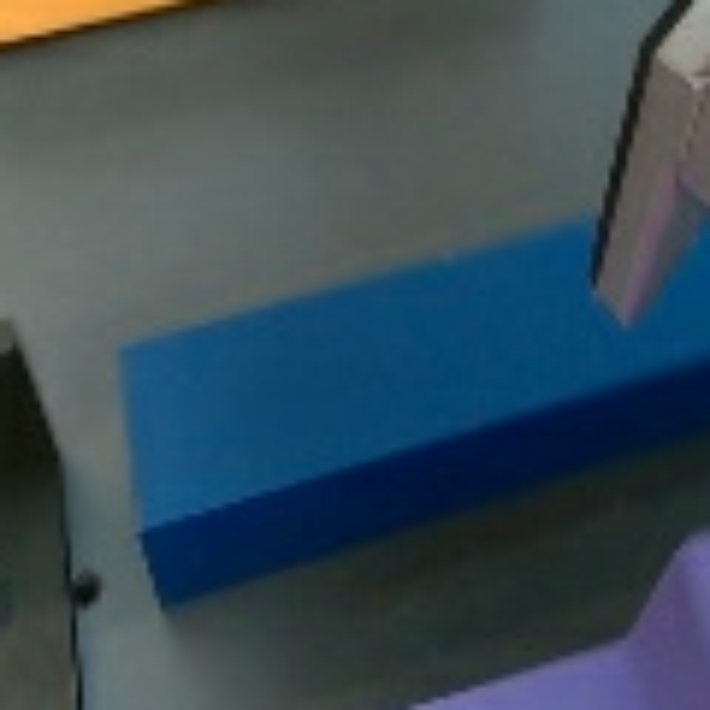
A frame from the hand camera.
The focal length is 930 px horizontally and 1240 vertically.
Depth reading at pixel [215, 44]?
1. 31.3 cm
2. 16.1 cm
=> 1
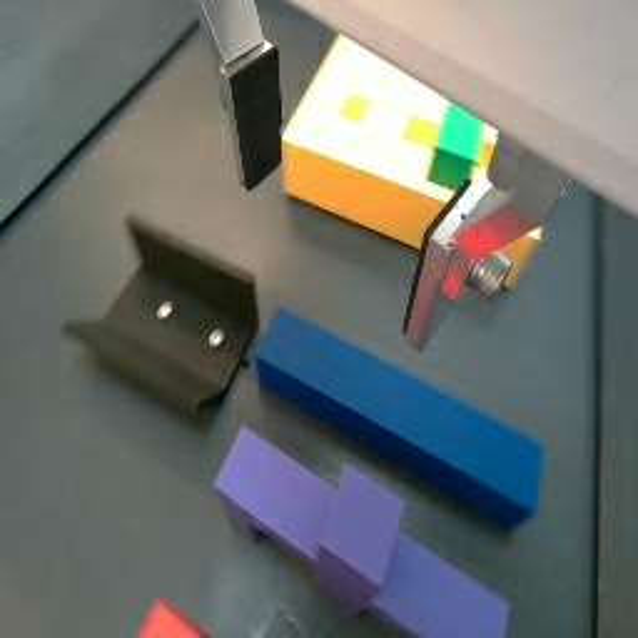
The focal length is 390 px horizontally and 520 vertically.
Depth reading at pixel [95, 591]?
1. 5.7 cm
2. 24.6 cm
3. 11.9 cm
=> 2
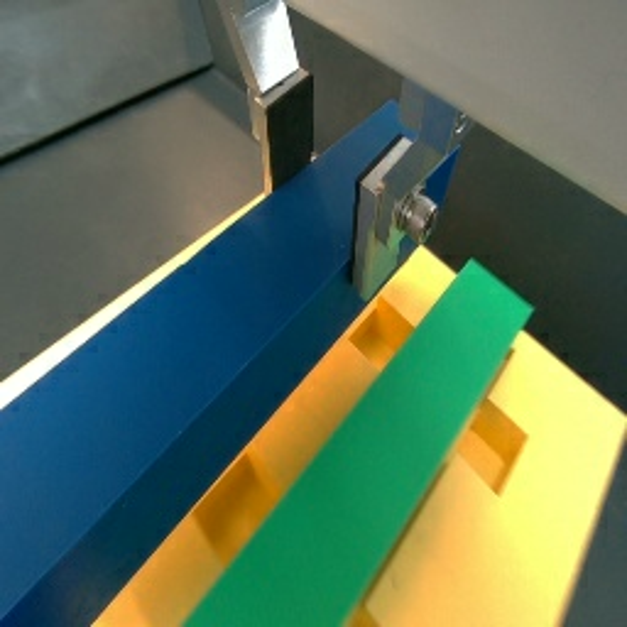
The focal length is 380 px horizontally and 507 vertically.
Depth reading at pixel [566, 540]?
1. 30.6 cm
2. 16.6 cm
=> 2
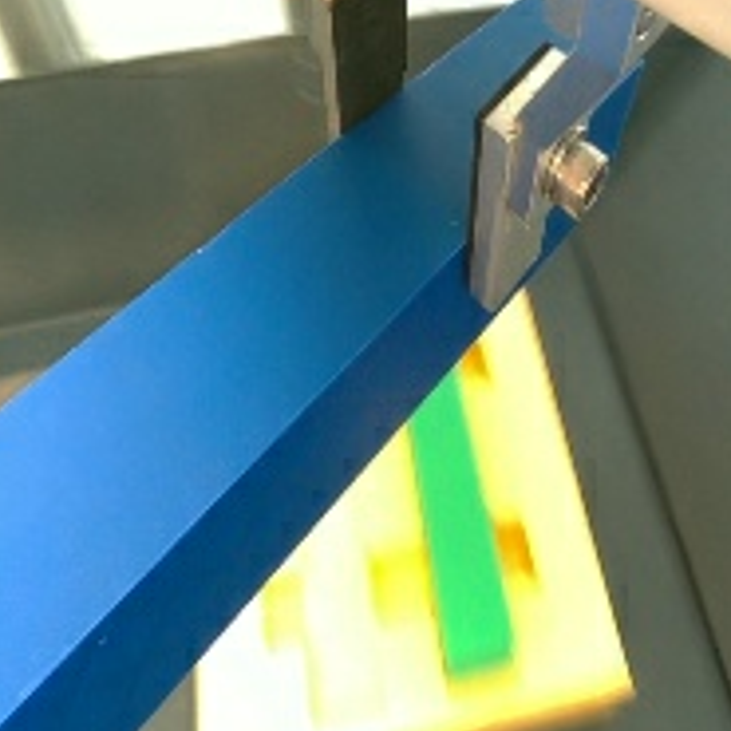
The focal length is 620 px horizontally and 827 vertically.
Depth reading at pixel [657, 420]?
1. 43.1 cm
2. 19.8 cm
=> 1
